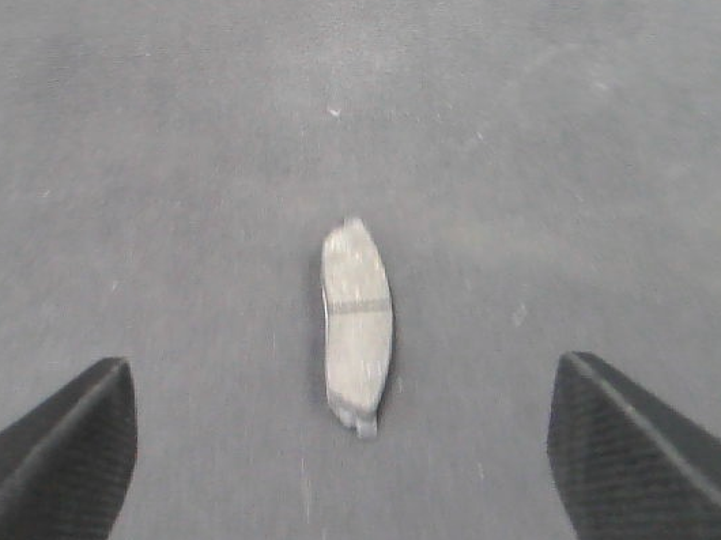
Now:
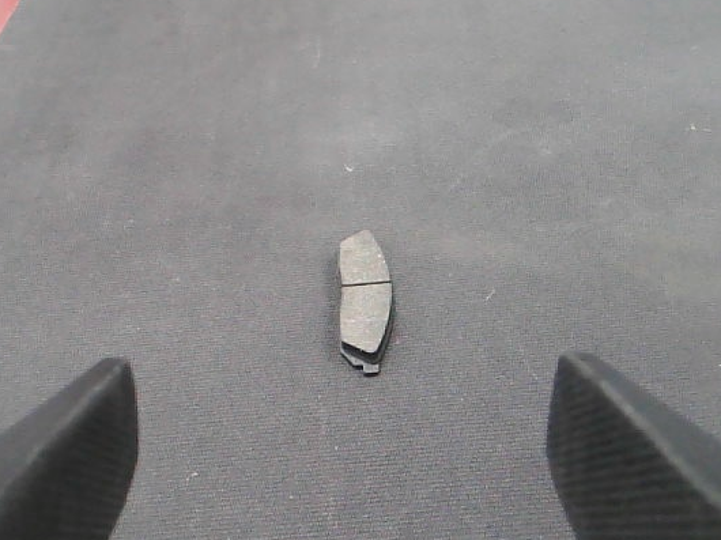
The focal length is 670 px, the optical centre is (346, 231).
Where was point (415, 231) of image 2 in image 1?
[423, 214]
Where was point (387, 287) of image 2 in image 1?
[386, 313]
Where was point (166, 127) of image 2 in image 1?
[86, 34]
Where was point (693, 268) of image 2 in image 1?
out of view
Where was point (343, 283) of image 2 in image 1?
[330, 307]
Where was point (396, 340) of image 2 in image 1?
[399, 383]
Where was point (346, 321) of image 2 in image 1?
[334, 363]
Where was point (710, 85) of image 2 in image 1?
out of view
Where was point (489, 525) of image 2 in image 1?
out of view
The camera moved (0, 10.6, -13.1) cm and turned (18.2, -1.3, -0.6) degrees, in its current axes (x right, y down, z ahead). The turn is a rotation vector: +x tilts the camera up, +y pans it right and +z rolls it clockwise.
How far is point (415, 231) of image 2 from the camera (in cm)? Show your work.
Match in image 1: (423, 214)
Lens distortion: small
With the camera's turn undone = (423, 214) rotated by (-18.2, 1.3, 0.6) degrees = (441, 434)
Shift in y = 434 - 231 = 203 px
Pixels from centre = 434 - 231 = 203 px
Depth = (focal length * move down - pixels from centre * move ahead) / shift = (670 * 10.6 - 203 * (-13.1)) / 203 = (7102 - (-2659.3)) / 203 = 9761.3 / 203 = 48.1 cm
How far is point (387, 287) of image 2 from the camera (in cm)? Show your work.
Match in image 1: (386, 313)
Lens distortion: small
With the camera's turn undone = (386, 313) rotated by (-18.2, 1.3, 0.6) degrees = (404, 547)
Shift in y = 547 - 287 = 260 px
Pixels from centre = 547 - 231 = 316 px
Depth = (focal length * move down - pixels from centre * move ahead) / shift = (670 * 10.6 - 316 * (-13.1)) / 260 = (7102 - (-4139.6)) / 260 = 11241.6 / 260 = 43.2 cm
